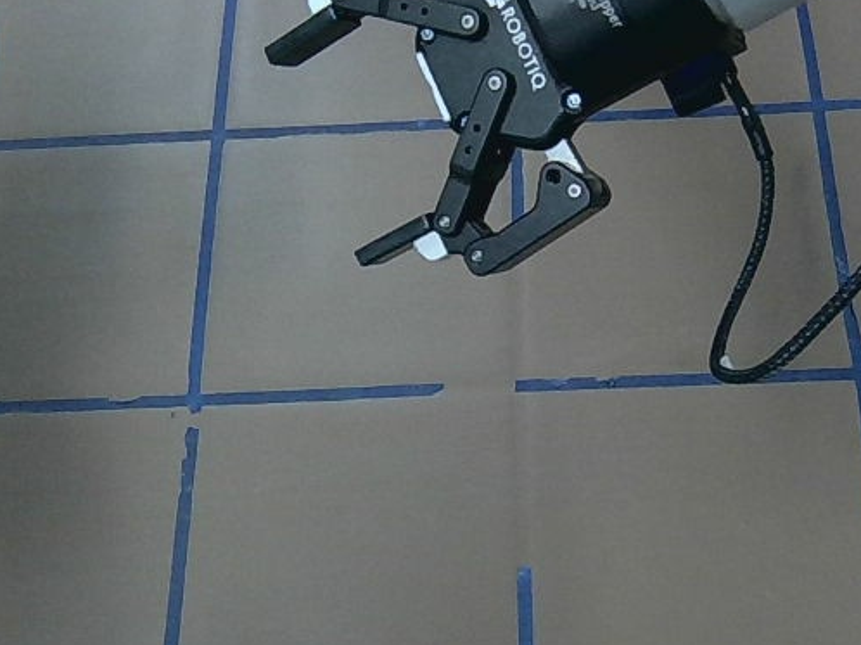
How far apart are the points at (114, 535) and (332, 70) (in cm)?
42.8
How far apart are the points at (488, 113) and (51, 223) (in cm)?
61.6
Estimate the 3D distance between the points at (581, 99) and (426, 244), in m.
0.087
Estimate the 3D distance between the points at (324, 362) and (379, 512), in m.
0.127
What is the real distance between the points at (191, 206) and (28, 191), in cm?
14.1
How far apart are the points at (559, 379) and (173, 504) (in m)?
0.291
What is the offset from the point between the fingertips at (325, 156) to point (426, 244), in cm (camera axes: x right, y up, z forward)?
4.3, -4.0, -1.9
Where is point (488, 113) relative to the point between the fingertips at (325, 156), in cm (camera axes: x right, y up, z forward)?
6.9, 0.6, -4.9
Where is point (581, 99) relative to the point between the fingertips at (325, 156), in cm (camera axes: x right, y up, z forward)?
10.4, 0.9, -6.0
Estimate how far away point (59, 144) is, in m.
0.994
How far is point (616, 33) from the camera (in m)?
0.426
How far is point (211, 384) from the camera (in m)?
0.901
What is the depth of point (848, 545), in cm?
82.4
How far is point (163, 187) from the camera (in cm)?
97.9
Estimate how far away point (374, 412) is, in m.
0.880
